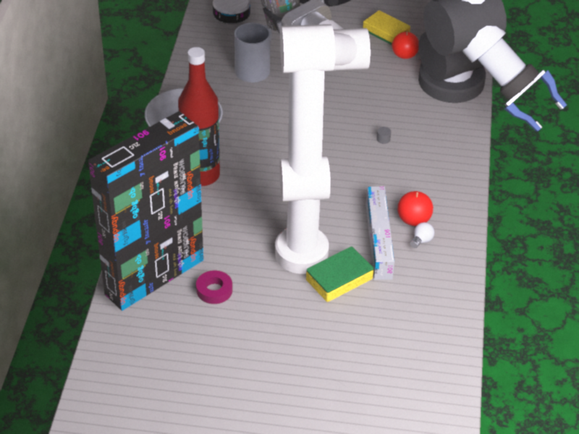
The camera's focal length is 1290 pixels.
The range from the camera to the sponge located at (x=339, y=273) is 233 cm.
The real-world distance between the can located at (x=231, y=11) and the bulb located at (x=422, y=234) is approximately 78 cm.
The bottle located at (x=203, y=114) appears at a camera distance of 240 cm.
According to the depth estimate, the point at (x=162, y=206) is 221 cm from the camera.
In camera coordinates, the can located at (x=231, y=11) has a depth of 289 cm.
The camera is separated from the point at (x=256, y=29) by 275 cm.
